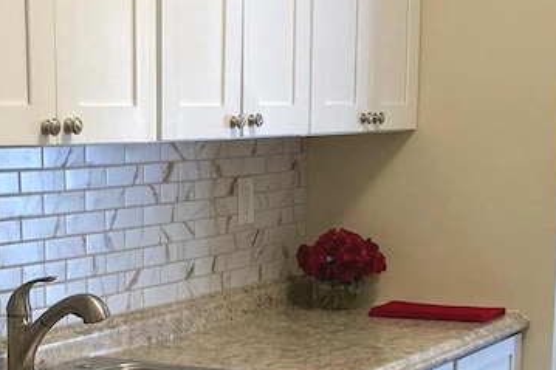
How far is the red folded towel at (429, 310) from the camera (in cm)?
327.1
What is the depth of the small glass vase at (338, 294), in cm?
336.5
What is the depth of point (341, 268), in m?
3.31
